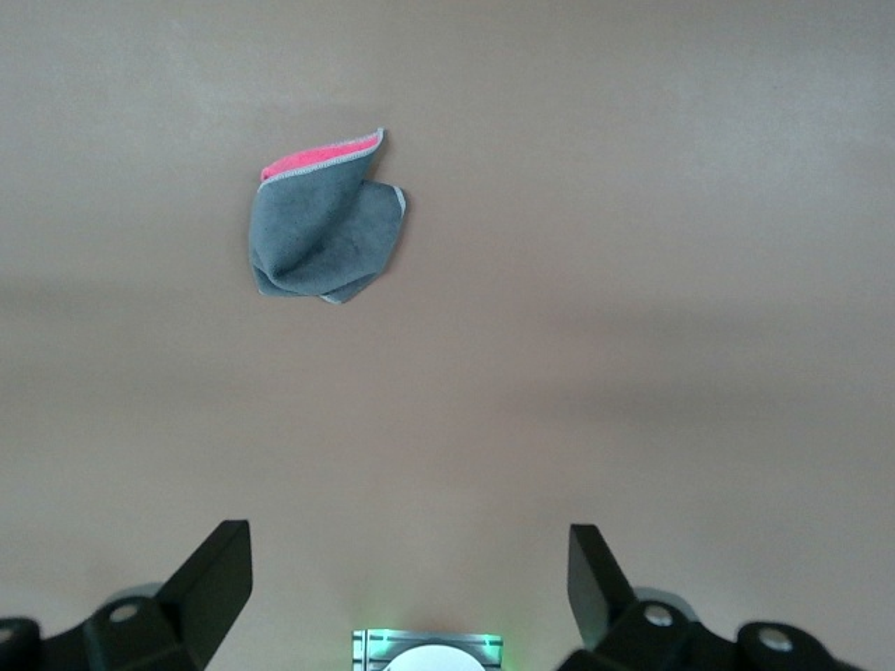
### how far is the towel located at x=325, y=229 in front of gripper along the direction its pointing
Counting only the direction the gripper points, the towel located at x=325, y=229 is ahead of the jaw tips by 38.1 cm.

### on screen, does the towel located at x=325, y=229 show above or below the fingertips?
The towel located at x=325, y=229 appears above the fingertips in the camera image.

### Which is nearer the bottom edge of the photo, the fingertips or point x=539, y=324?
The fingertips are nearer the bottom of the photo than point x=539, y=324.

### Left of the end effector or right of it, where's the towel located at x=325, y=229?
Compared with the jaws, the towel located at x=325, y=229 is off to the left.

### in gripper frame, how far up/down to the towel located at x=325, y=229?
In the gripper's frame, the vertical correction needed to align with the towel located at x=325, y=229 is 12.2 cm up.

